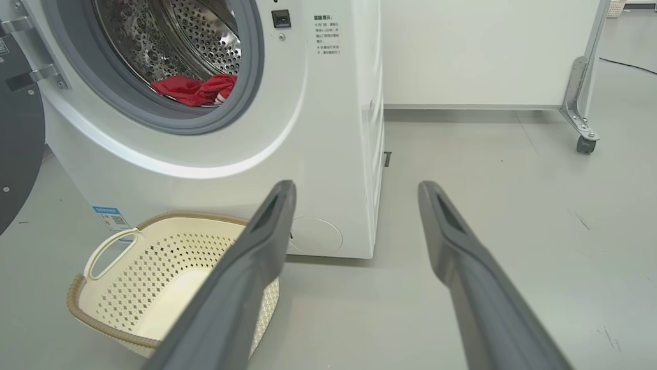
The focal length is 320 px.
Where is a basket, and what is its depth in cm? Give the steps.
Pixel: (127, 301)
Endpoints: (101, 332), (189, 213)
Apparent size = √((189 − 101)² + (332 − 213)²) = 148 px
Real size ≈ 21.9 cm
Distance = focal length × real size / apparent size = 320 × 21.9 / 148 = 47.4 cm
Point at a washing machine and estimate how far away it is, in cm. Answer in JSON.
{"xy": [87, 13], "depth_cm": 45.3}
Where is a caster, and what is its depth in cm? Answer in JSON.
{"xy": [587, 144], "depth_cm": 82.4}
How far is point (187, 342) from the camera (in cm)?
5.1
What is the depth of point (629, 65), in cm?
132.8
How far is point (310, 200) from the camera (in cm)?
50.6
